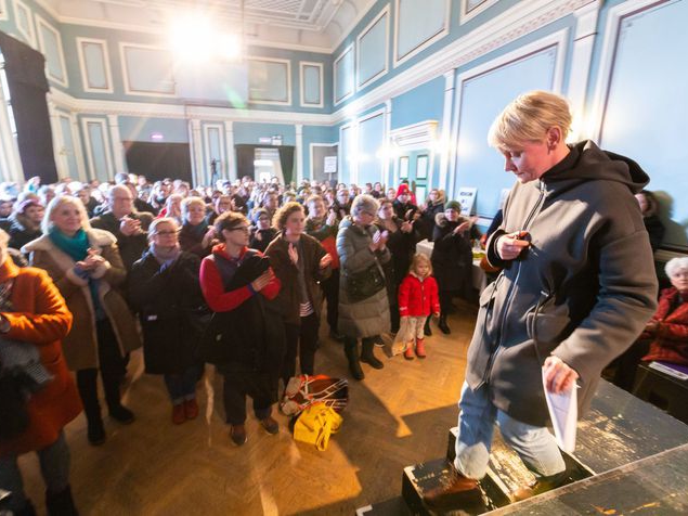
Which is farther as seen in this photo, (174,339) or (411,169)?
(411,169)

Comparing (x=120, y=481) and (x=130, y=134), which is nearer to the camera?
(x=120, y=481)

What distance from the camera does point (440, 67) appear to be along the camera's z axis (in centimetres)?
647

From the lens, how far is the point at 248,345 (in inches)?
86.5

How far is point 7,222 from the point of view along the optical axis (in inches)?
133

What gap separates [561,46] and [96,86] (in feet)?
46.1

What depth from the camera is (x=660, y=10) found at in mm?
3066

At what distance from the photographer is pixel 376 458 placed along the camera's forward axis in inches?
88.0

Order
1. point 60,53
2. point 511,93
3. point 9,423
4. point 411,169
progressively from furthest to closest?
point 60,53
point 411,169
point 511,93
point 9,423

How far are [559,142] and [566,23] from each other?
14.4 ft

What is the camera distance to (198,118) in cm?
1296

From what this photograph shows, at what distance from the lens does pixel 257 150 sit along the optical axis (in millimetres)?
14791

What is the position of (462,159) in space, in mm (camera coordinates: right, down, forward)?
(2170, -1793, 6035)

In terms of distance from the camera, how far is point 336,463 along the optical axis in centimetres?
220

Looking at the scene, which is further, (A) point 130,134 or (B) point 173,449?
(A) point 130,134

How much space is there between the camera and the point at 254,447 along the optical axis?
7.70 feet

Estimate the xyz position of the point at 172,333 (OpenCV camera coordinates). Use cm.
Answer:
(-118, 52, 235)

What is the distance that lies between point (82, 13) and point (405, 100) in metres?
11.4

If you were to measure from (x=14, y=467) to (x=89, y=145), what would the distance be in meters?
13.6

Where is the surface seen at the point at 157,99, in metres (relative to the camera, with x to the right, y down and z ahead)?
(-6.85, -5.85, 12.48)

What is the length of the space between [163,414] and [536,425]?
2656mm

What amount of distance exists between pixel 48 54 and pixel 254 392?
42.8ft

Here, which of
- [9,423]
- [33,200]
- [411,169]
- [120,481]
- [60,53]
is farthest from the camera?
[60,53]
